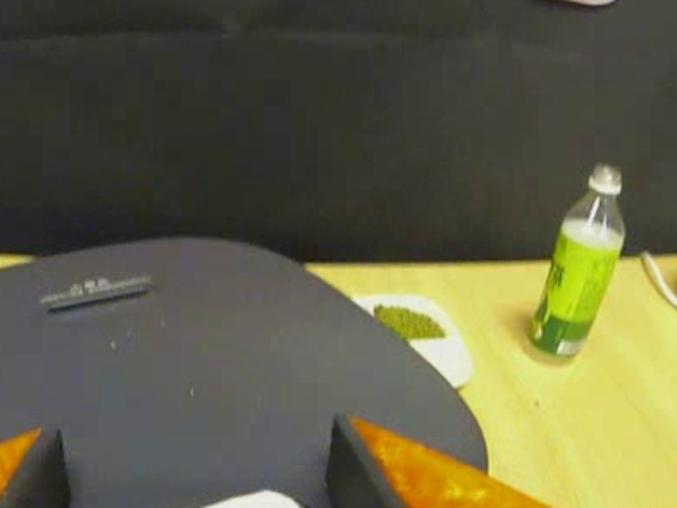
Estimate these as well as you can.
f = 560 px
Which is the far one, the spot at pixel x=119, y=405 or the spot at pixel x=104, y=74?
the spot at pixel x=104, y=74
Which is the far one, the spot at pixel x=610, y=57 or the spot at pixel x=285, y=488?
the spot at pixel x=610, y=57
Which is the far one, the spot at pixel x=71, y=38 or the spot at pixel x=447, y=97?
the spot at pixel x=447, y=97
